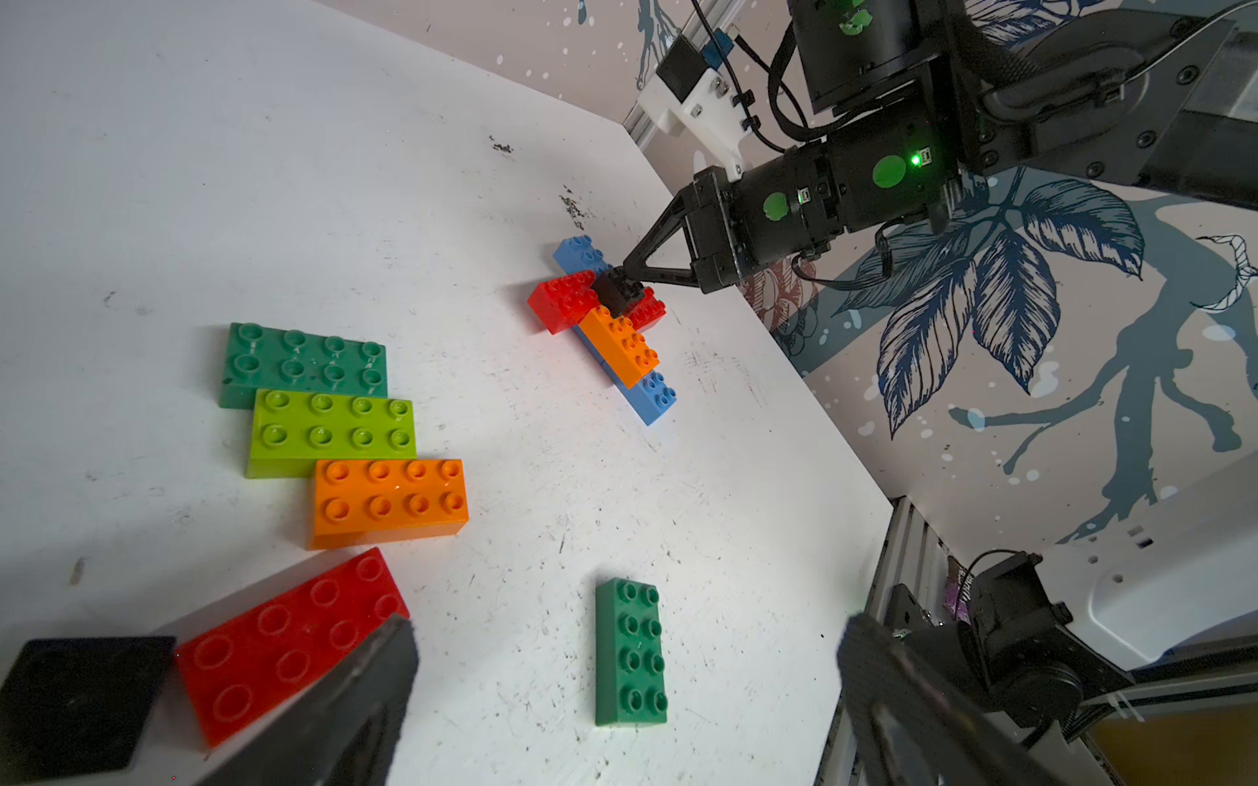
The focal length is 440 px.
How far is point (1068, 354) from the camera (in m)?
0.517
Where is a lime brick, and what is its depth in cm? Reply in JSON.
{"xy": [308, 427], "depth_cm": 19.6}
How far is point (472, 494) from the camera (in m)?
0.248
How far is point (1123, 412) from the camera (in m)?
0.501
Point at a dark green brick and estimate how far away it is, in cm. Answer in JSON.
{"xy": [631, 702], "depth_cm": 22.3}
